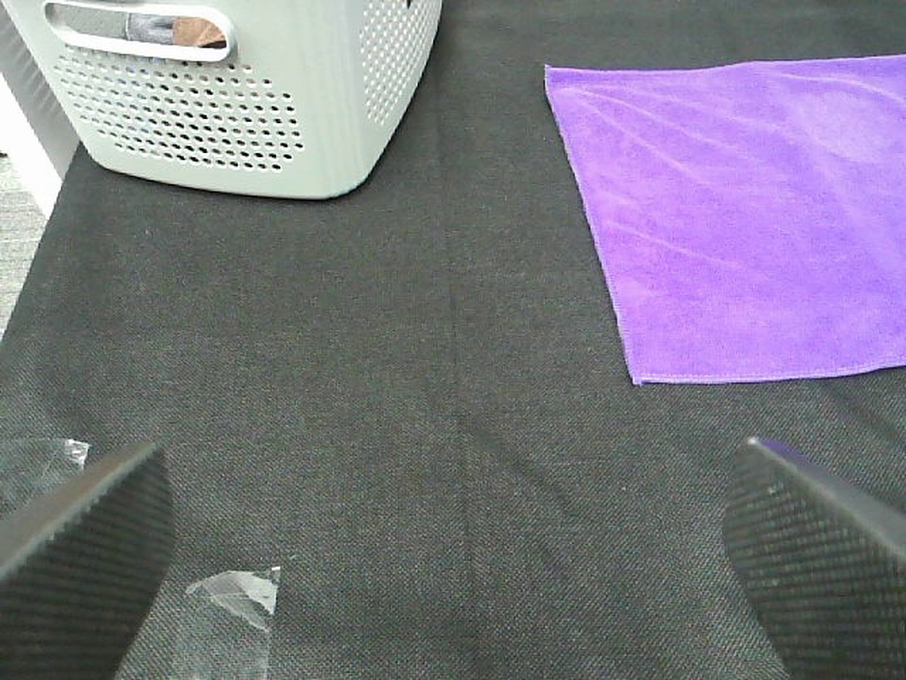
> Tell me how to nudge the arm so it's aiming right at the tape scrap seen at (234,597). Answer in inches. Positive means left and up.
[4.1, -7.3]
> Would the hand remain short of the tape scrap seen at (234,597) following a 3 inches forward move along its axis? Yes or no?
yes
